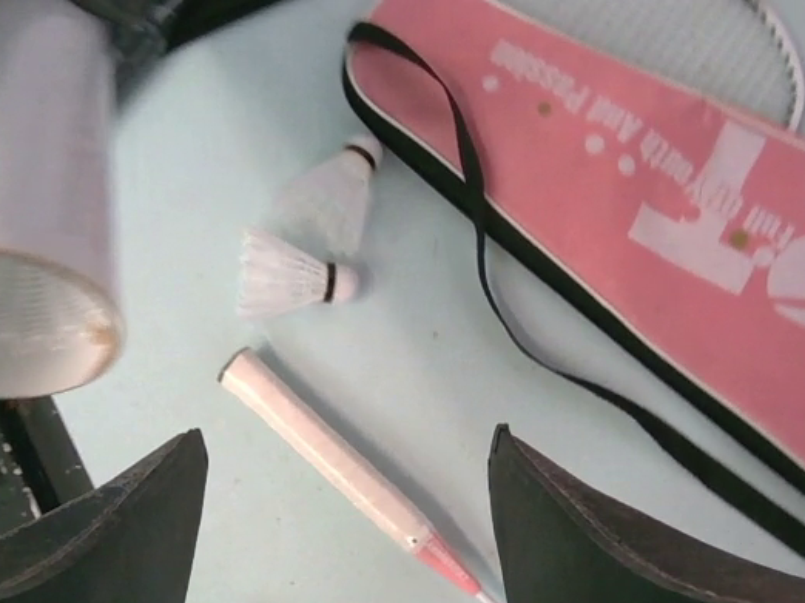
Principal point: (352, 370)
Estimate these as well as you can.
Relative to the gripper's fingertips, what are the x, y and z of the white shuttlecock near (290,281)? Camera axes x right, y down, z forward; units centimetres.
[-3.9, -7.6, 29.2]
